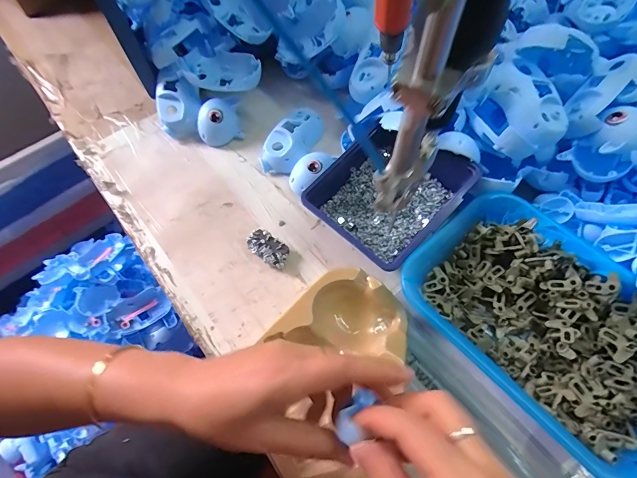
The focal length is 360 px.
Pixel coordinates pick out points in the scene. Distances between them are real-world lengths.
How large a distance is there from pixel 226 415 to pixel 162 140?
46.1 cm

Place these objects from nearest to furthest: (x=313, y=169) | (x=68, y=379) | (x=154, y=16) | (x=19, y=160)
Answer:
(x=68, y=379) < (x=313, y=169) < (x=154, y=16) < (x=19, y=160)

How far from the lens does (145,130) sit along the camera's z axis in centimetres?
57.8

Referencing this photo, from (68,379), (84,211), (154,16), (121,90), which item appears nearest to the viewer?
(68,379)

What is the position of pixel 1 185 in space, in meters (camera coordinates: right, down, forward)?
(-0.852, -0.142, 0.975)

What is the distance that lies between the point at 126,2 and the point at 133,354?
50.0 cm

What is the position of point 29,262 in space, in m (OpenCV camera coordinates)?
(-0.909, 0.074, 1.142)

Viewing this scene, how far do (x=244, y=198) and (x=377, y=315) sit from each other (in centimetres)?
24.1

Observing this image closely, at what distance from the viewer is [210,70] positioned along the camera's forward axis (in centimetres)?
55.6

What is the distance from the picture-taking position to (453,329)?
37.1cm

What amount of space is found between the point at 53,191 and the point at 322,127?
3.017 feet

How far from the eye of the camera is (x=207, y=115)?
0.530 meters

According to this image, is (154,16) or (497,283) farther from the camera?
(154,16)

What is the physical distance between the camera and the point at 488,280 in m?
0.394

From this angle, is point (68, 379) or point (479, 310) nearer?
point (68, 379)

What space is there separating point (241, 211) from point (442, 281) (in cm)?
27.0

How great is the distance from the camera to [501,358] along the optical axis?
36.2 centimetres

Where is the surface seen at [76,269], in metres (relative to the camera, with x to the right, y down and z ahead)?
(-0.484, 0.061, 0.725)

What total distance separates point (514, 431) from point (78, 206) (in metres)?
1.234

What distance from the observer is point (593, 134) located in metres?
0.416

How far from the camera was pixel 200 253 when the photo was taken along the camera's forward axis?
46.5cm

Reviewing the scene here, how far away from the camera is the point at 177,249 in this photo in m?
0.466

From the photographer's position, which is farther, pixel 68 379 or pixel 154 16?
pixel 154 16
